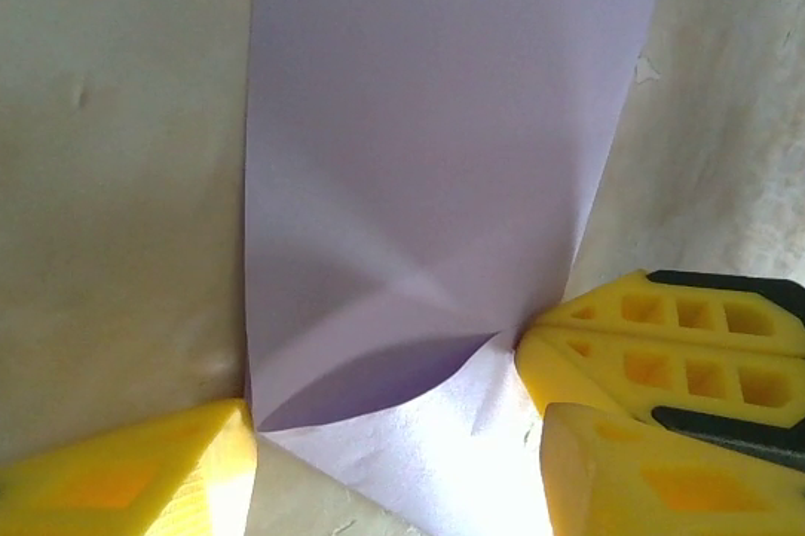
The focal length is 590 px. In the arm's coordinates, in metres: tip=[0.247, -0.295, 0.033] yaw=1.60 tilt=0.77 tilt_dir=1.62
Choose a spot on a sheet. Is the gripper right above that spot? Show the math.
Sheet: at (432, 123)
Going straight down, the gripper lands at: (324, 373)
Error right in the picture ~ 0.025 m
Error up in the picture ~ 0.042 m
Picture right, in the arm's axes = (cos(yaw), sin(yaw)) = (cos(1.60), sin(1.60)) = (-0.029, 1.000)
Picture up, in the arm's axes = (-sin(yaw), cos(yaw)) = (-1.000, -0.029)
Move = error right * picture right + error up * picture up = 0.025 * (-0.029, 1.000) + 0.042 * (-1.000, -0.029) = (-0.043, 0.024) m
New position = tip + move = (0.247, -0.295) + (-0.043, 0.024) = (0.204, -0.271) m
Length of the move = sqrt((-0.043)**2 + 0.024**2) = 0.049 m
Lined up (within 0.02 m)? 0.049 >= 0.02, so no
